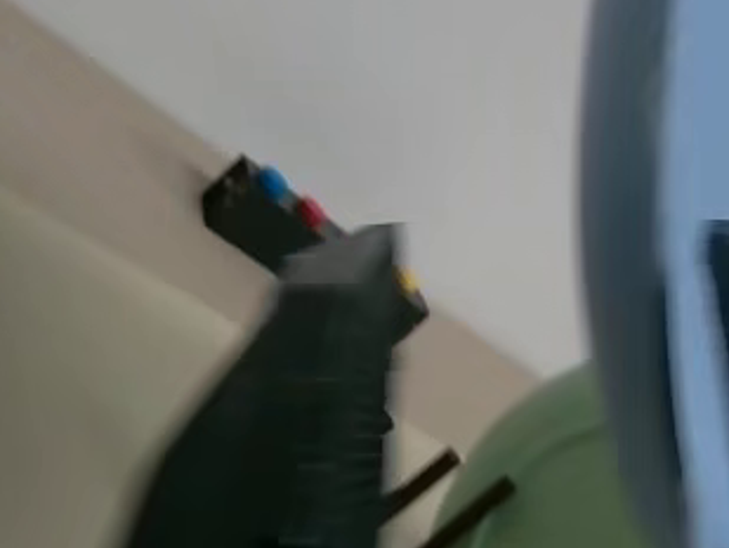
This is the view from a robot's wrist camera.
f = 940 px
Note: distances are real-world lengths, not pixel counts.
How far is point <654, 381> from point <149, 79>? around 62cm
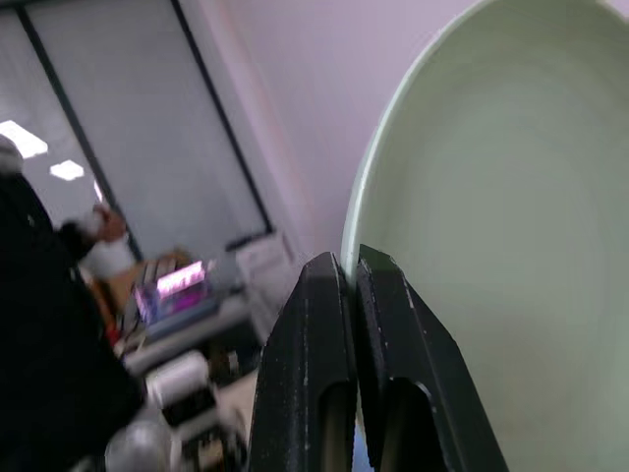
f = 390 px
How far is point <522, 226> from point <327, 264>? around 8cm
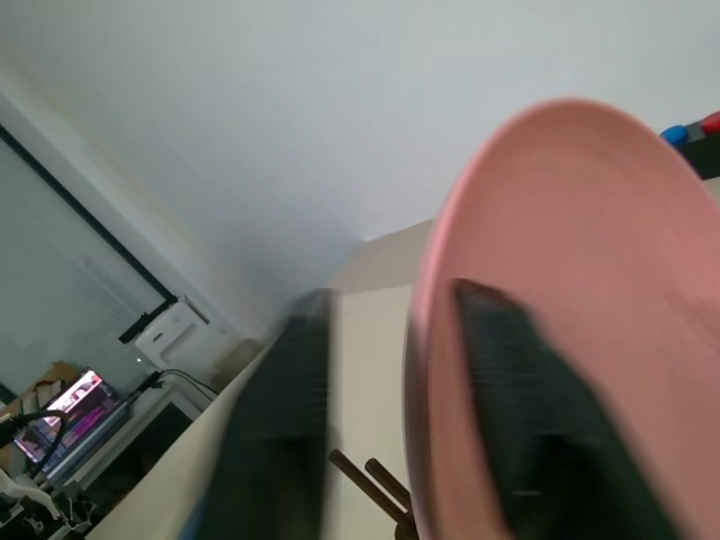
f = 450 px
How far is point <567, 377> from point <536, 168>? around 9cm
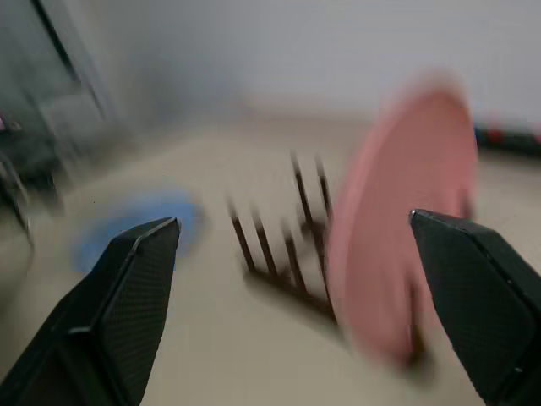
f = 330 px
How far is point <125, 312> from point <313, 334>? around 28cm
